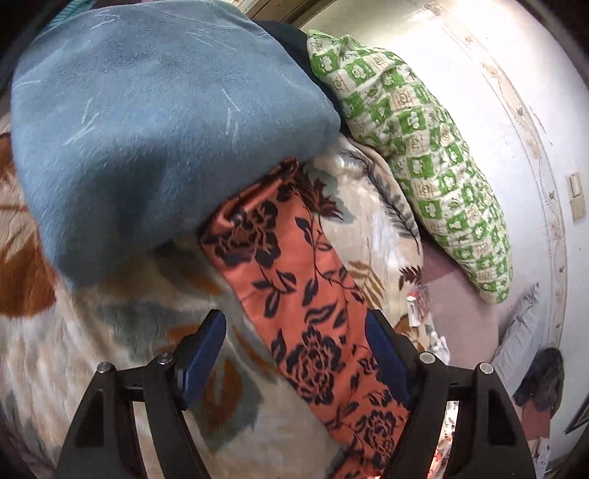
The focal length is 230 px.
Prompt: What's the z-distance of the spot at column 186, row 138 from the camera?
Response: Maybe 9.0 cm.

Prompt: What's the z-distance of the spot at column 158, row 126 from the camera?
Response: Maybe 8.0 cm.

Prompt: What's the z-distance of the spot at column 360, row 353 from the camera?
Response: Maybe 22.2 cm.

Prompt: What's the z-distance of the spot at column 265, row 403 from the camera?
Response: Maybe 13.8 cm.

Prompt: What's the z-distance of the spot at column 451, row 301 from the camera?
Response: Maybe 43.8 cm.

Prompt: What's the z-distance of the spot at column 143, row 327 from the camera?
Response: Maybe 10.1 cm.

